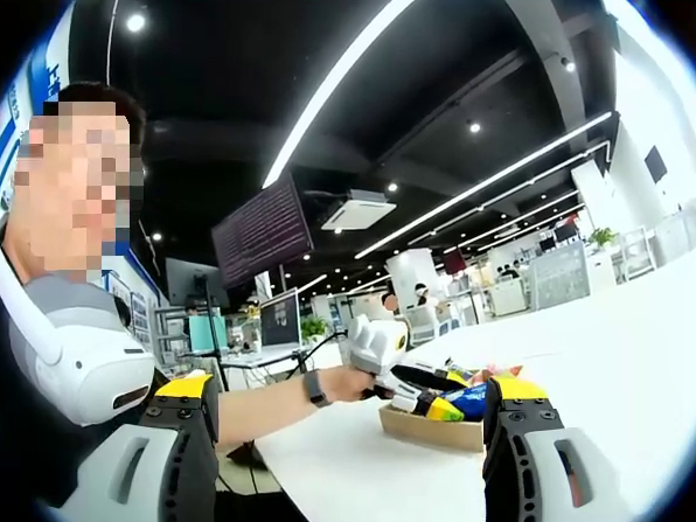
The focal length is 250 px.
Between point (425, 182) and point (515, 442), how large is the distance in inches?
168.90

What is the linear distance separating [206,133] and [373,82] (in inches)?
72.36

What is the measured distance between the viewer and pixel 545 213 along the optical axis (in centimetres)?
478.9

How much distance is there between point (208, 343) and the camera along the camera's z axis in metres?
1.46

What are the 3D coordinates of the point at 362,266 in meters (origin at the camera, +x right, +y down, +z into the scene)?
(0.319, 0.128, 5.396)

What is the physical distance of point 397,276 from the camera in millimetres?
5295

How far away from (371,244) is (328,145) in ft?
9.77

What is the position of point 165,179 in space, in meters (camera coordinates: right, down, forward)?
(-2.364, -1.079, 2.408)

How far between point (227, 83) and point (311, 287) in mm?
4634

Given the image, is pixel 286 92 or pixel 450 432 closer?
pixel 450 432

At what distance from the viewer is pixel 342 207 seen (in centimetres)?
354.0

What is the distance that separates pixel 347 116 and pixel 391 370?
2761mm

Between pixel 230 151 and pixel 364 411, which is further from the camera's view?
pixel 230 151

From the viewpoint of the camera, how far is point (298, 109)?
87.78 inches

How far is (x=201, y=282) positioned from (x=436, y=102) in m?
2.96

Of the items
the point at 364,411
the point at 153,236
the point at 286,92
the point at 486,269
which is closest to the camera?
the point at 364,411

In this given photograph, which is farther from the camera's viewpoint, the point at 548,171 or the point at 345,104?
the point at 548,171

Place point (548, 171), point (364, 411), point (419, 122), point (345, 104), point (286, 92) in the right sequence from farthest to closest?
point (548, 171) → point (419, 122) → point (345, 104) → point (286, 92) → point (364, 411)

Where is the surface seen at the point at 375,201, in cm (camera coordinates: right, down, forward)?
(41.0, -89.9, 361.8)

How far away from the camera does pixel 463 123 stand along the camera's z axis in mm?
2643

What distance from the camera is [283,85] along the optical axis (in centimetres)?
190.4

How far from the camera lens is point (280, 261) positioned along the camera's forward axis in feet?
3.34

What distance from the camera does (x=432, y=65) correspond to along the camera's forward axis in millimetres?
1839
